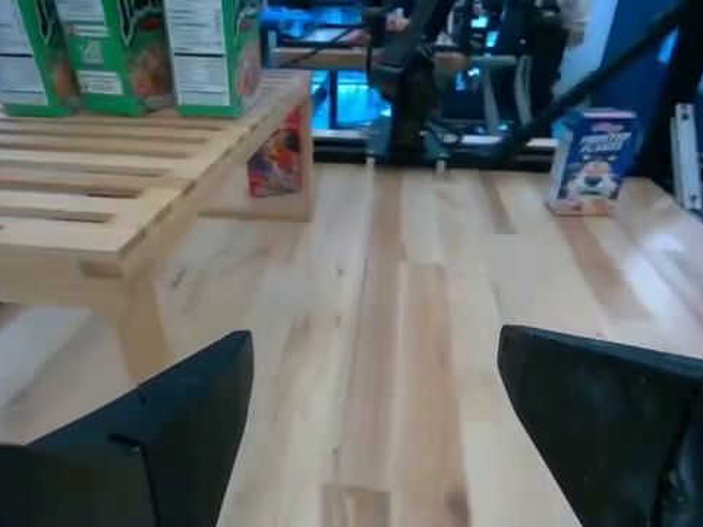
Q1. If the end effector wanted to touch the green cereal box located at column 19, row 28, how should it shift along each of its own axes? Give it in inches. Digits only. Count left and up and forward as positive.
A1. [+8.2, +3.8, +9.3]

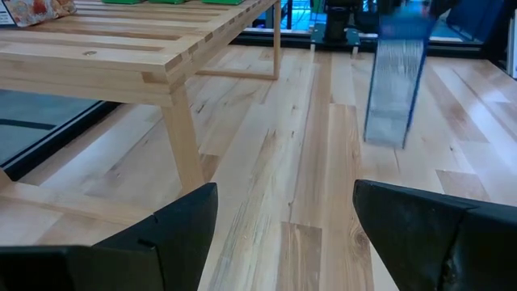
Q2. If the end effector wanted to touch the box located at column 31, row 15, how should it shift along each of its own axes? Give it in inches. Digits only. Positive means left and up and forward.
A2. [+7.8, +3.3, +5.4]

